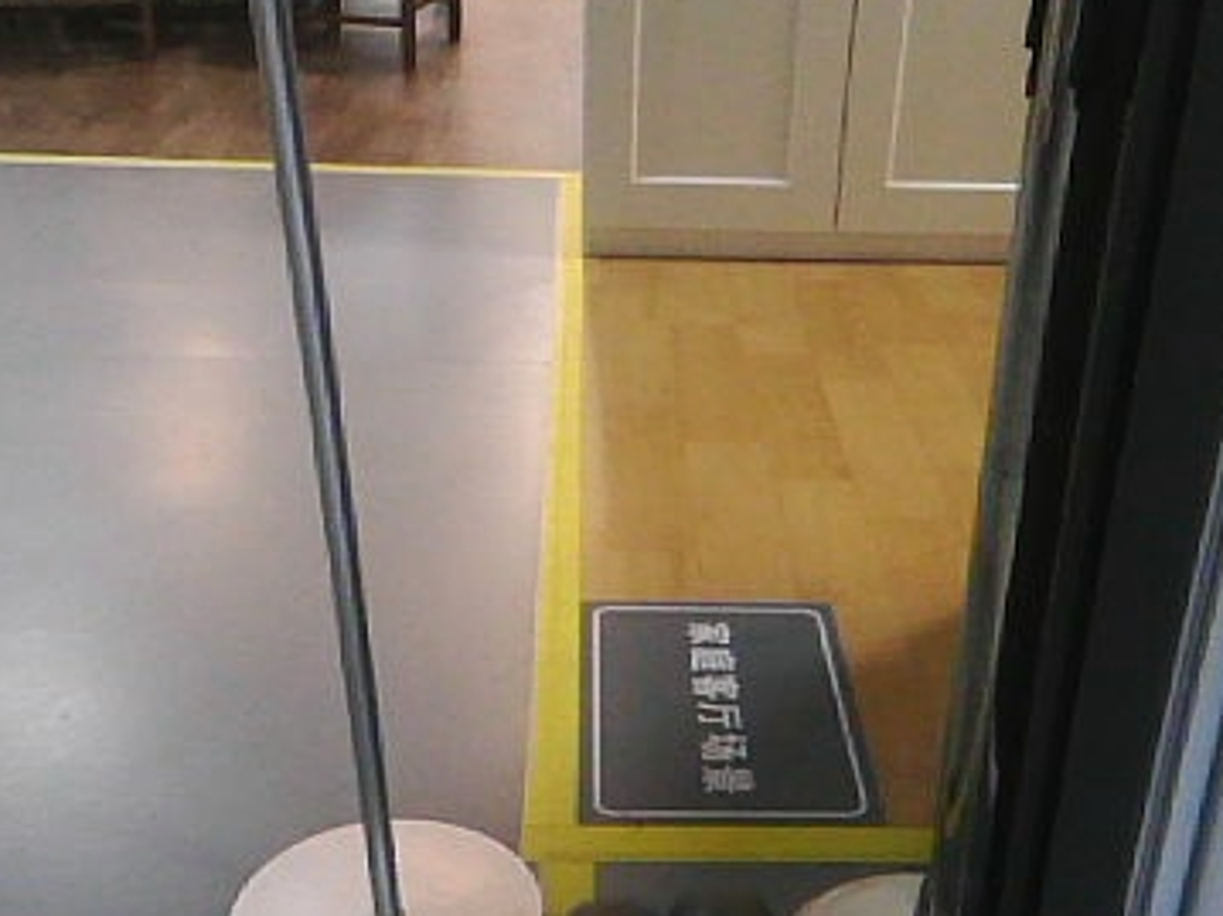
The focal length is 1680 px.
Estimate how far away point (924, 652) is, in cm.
195.9
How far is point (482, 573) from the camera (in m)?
2.117
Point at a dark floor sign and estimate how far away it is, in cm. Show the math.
Position in the image: (720, 703)
Opposite edges: (587, 713), (853, 713)
Size in the image = 853 − 587 = 266 px
Actual size ≈ 29.0 cm
Distance from the camera = focal length × actual size ÷ size in the image = 1680 × 29.0 ÷ 266 = 183.2 cm
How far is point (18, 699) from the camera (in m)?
1.854
